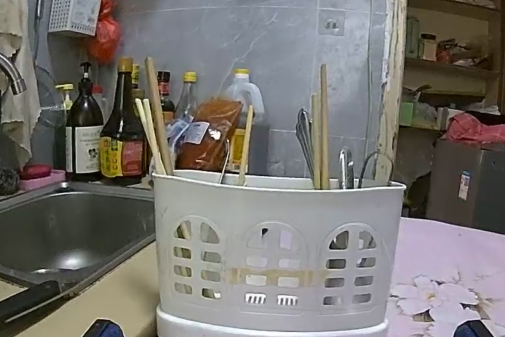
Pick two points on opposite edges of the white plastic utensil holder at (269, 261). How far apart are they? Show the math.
True span: about 17.1 cm
Edge pixels: (158, 258), (391, 272)
Span in the image = sqrt((391 - 158)^2 + (272 - 258)^2) = 233 px
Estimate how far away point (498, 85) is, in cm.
182.9
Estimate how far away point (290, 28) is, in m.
0.817
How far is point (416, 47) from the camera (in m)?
1.918
